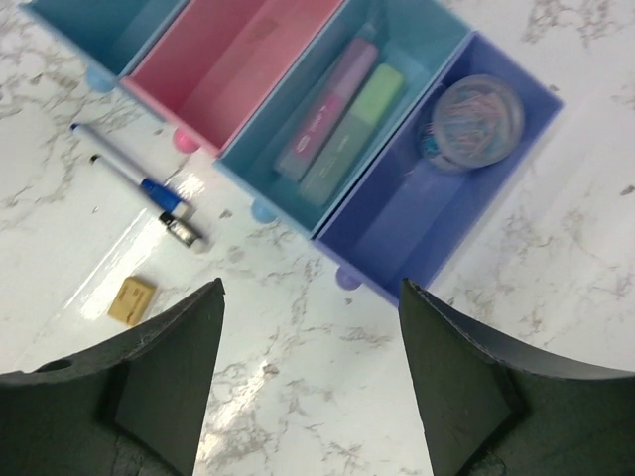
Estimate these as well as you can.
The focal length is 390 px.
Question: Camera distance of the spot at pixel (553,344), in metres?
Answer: 0.312 m.

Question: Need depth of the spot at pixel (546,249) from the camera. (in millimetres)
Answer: 312 mm.

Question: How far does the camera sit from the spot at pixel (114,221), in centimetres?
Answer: 30.5 cm.

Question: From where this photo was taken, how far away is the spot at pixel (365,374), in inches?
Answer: 12.2 in.

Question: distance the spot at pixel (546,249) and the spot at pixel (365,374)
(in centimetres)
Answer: 17.8 cm.

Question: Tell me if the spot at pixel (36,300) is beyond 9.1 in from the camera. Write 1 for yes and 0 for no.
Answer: 1

